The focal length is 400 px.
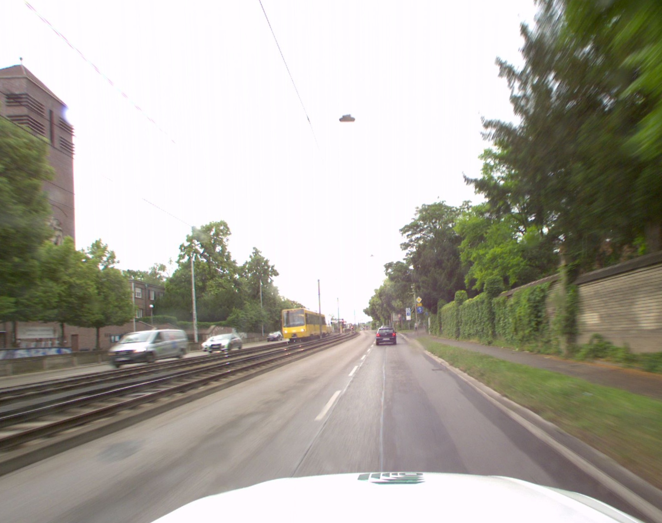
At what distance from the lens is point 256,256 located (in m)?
79.8

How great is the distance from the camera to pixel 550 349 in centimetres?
1308

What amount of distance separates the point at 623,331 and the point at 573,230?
2.99 m

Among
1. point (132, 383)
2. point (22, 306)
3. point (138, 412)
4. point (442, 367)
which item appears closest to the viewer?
point (138, 412)

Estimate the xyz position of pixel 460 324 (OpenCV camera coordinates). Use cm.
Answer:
(945, 450, 2780)

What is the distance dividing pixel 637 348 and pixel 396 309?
223 ft

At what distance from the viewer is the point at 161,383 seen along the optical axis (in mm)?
12368

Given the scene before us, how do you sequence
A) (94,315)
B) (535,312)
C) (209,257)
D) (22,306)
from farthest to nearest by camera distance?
(209,257)
(94,315)
(22,306)
(535,312)

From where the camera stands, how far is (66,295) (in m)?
38.9

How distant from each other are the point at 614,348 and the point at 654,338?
1415mm

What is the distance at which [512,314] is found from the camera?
16733 mm

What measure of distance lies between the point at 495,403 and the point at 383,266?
1787 inches

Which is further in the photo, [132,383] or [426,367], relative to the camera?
[426,367]

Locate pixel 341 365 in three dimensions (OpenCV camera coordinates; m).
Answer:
(0.45, 4.22, 16.14)

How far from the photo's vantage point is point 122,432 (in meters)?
6.46

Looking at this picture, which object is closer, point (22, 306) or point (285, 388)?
point (285, 388)

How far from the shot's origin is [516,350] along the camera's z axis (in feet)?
52.1

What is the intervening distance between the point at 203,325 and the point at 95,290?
697 inches

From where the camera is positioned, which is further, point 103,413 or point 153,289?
point 153,289

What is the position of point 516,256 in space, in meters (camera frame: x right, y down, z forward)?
(13.55, -0.43, 27.84)

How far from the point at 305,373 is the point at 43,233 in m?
19.4

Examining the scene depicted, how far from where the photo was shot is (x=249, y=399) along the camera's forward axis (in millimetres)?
8927

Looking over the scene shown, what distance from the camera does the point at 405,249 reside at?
175 feet
